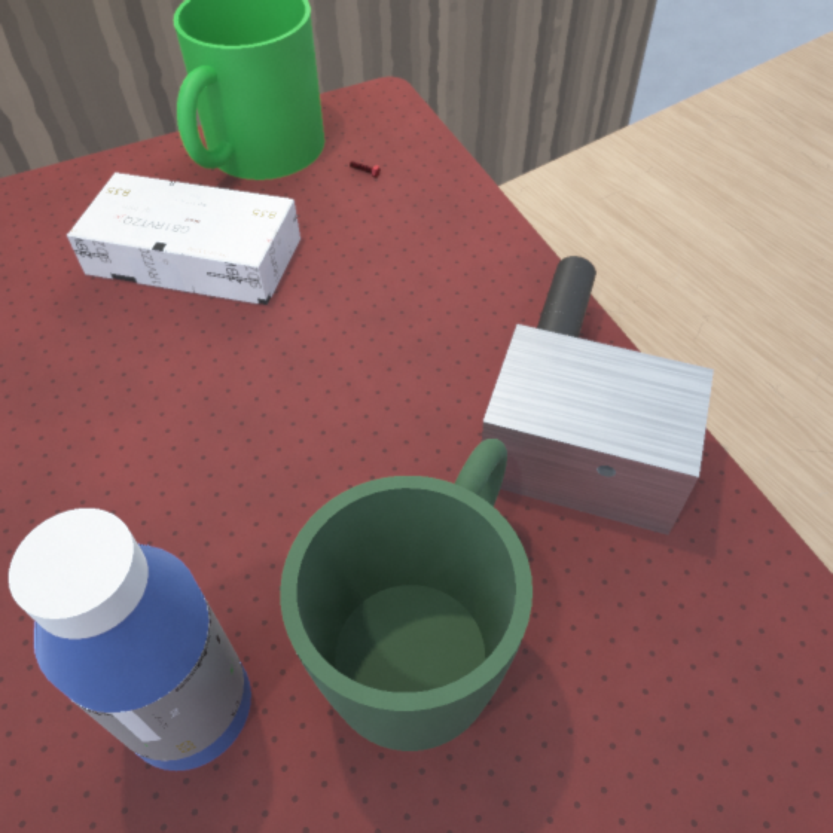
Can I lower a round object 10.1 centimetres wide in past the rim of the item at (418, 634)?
No.
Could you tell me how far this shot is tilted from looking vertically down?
Roughly 37°.
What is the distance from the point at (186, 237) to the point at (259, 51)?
Roughly 10.7 centimetres.
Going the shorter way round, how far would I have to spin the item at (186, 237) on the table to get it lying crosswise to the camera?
Roughly 14°.
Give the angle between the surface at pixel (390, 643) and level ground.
Roughly 0°.
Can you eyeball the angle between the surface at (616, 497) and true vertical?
Roughly 0°.
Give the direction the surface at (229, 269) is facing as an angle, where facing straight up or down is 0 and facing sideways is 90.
Roughly 89°.
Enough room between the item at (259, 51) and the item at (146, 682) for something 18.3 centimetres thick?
Yes.
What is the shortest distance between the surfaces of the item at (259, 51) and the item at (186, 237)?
Roughly 1.7 centimetres.
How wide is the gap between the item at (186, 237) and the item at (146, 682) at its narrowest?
Roughly 18.1 centimetres.
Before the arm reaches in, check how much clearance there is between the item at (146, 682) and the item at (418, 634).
Roughly 2.2 centimetres.
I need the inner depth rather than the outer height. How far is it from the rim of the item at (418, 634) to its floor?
Roughly 6.3 centimetres.
